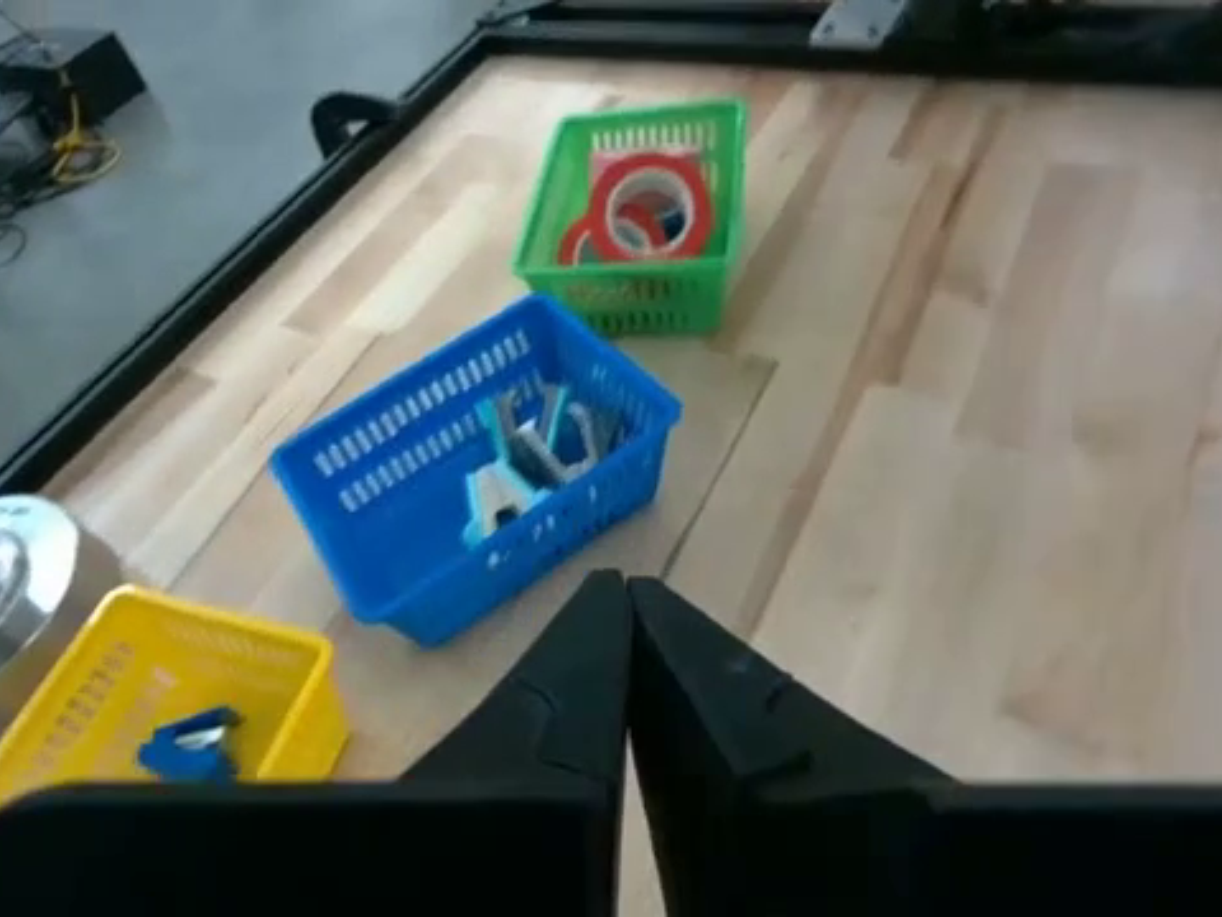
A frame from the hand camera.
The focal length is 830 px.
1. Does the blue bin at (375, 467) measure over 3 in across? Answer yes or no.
yes
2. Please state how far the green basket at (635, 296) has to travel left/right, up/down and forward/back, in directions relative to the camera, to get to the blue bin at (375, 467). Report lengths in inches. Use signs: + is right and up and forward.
(-5.1, -3.5, -1.0)
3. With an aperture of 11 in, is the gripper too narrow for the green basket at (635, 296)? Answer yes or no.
no
